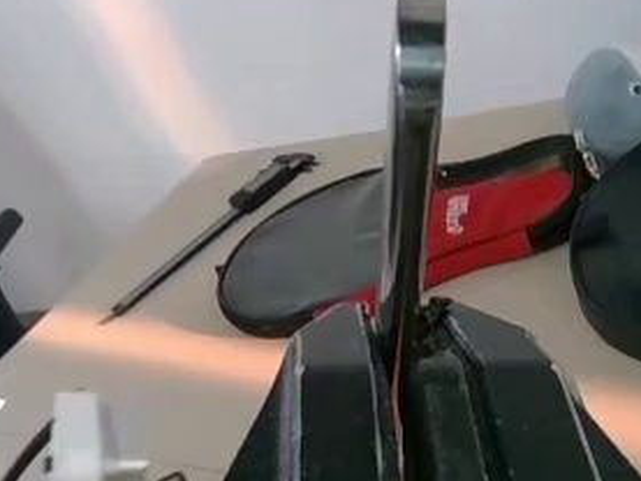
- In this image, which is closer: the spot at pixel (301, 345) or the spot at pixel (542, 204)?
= spot at pixel (301, 345)
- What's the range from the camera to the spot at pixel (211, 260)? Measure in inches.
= 31.1
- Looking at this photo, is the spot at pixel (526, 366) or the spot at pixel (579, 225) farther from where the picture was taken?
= spot at pixel (579, 225)
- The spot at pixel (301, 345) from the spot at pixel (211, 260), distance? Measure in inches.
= 28.2
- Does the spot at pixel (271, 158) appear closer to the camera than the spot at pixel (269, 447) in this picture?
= No.
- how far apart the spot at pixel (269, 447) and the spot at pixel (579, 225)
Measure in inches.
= 18.6
